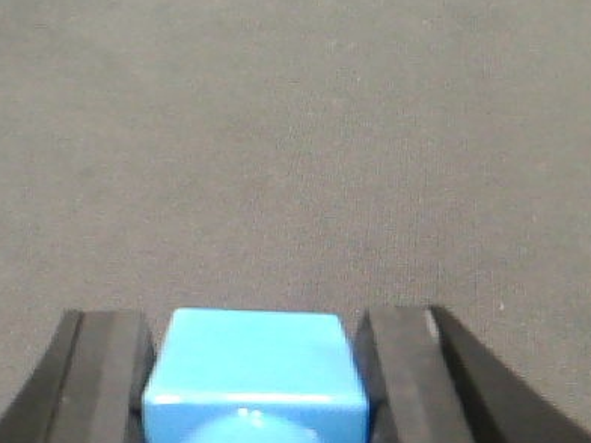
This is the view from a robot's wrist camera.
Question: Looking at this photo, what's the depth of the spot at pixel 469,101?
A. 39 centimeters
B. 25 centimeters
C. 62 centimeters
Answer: C. 62 centimeters

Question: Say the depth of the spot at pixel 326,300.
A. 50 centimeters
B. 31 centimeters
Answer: A. 50 centimeters

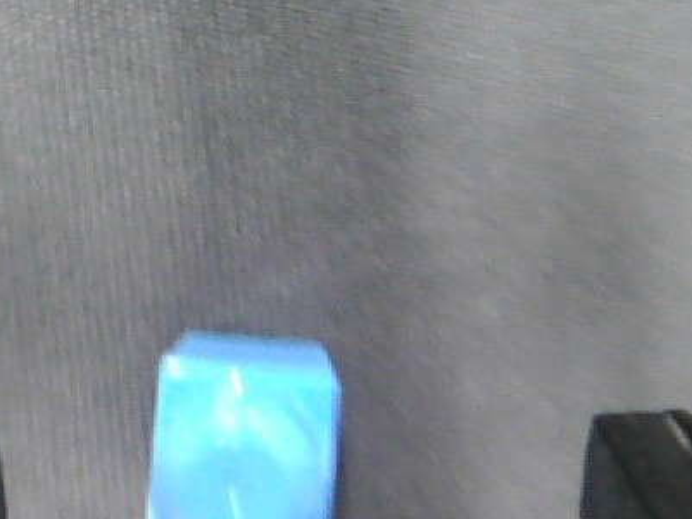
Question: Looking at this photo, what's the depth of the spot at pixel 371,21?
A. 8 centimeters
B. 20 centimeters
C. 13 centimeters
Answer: B. 20 centimeters

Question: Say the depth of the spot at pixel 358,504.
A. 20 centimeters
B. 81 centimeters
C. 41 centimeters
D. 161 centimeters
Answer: A. 20 centimeters

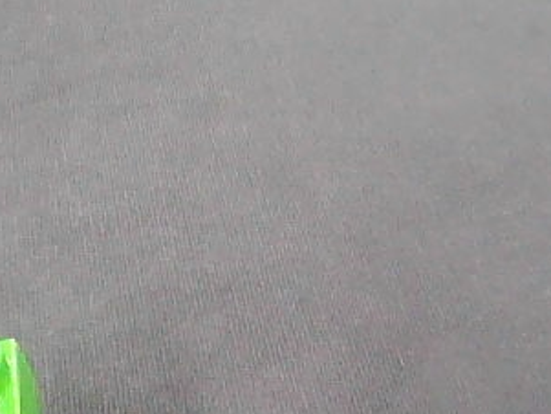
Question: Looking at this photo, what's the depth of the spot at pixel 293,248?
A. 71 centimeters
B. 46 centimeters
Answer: B. 46 centimeters

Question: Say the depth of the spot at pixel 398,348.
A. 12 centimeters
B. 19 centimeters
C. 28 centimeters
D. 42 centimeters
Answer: D. 42 centimeters

